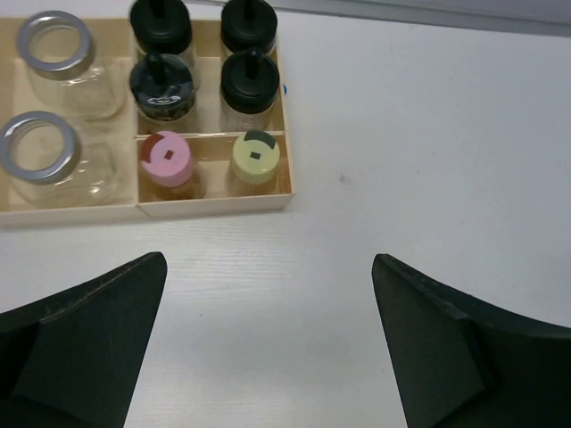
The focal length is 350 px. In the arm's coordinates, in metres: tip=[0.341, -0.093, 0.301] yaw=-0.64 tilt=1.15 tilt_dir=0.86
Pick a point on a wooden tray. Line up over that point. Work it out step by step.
Wooden tray: pixel (108, 31)
Where the gripper would land: (240, 293)
Error right in the picture ≈ -0.178 m
Error up in the picture ≈ 0.316 m
Picture right, in the arm's axes = (cos(yaw), sin(yaw)) = (cos(-0.64), sin(-0.64)) = (0.802, -0.597)
Picture up, in the arm's axes = (-sin(yaw), cos(yaw)) = (0.597, 0.802)
Move = error right × picture right + error up × picture up = -0.178 × (0.802, -0.597) + 0.316 × (0.597, 0.802) = (0.046, 0.360) m
New position = tip + move = (0.341, -0.093) + (0.046, 0.360) = (0.387, 0.267) m
Distance to move = √(0.046² + 0.360²) = 0.363 m
Lined up already (within 0.02 m)? 0.363 ≥ 0.02, so no
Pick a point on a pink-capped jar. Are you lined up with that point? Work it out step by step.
Pink-capped jar: pixel (169, 165)
Where the gripper would land: (240, 293)
Error right in the picture ≈ -0.076 m
Error up in the picture ≈ 0.113 m
Picture right, in the arm's axes = (cos(yaw), sin(yaw)) = (cos(-0.64), sin(-0.64)) = (0.802, -0.597)
Picture up, in the arm's axes = (-sin(yaw), cos(yaw)) = (0.597, 0.802)
Move = error right × picture right + error up × picture up = -0.076 × (0.802, -0.597) + 0.113 × (0.597, 0.802) = (0.007, 0.136) m
New position = tip + move = (0.341, -0.093) + (0.007, 0.136) = (0.348, 0.043) m
Distance to move = √(0.007² + 0.136²) = 0.136 m
Lined up (within 0.02 m)? 0.136 ≥ 0.02, so no
